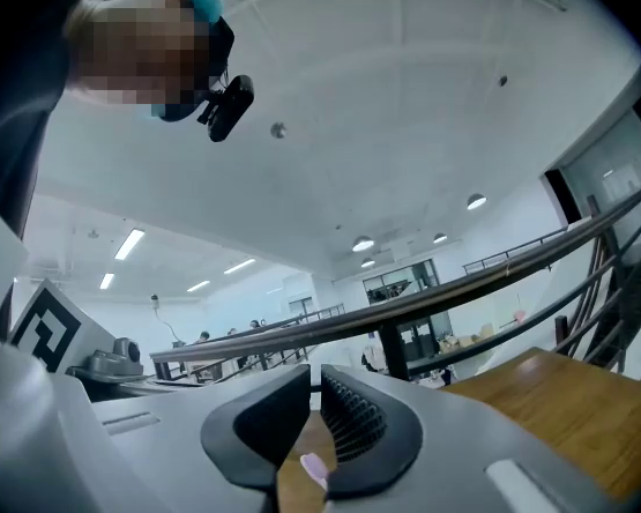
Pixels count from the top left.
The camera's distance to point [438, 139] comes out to 282 cm.
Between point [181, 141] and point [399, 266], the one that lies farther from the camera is point [399, 266].
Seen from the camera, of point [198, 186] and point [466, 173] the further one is point [466, 173].
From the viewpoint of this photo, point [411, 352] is 624 cm away.
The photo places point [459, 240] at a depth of 585 cm.
